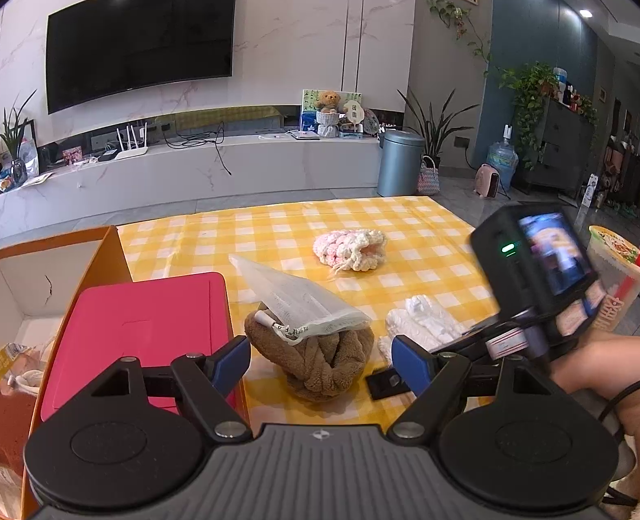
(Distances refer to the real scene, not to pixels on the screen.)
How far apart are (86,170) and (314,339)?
175.9cm

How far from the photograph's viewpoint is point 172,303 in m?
0.18

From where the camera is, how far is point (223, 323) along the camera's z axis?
0.561ft

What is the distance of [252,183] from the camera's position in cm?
165.5

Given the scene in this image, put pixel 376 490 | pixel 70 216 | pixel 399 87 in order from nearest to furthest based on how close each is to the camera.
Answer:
pixel 376 490 < pixel 70 216 < pixel 399 87

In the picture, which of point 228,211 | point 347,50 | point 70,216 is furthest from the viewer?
point 347,50

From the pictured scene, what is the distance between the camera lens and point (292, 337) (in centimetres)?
22.5

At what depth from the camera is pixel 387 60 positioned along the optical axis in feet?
5.54

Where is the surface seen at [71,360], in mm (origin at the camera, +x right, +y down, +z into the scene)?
(-149, 58, 130)

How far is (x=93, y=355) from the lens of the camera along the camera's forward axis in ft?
0.45

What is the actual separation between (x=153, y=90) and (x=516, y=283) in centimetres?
194.0

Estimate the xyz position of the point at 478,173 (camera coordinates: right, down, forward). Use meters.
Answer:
(1.201, -0.665, 2.027)

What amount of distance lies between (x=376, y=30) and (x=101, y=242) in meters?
2.06

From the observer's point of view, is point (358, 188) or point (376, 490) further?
point (358, 188)

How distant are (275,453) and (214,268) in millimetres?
380

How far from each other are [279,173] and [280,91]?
0.54 metres

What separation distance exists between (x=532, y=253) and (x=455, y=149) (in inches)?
99.51

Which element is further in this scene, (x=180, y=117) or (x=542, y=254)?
(x=180, y=117)

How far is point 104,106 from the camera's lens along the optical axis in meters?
1.32

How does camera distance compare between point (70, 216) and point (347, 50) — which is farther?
point (347, 50)

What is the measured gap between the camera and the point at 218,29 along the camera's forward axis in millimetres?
1244

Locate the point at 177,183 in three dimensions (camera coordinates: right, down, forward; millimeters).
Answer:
(-783, -426, 1516)

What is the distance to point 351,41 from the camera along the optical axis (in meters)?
1.56
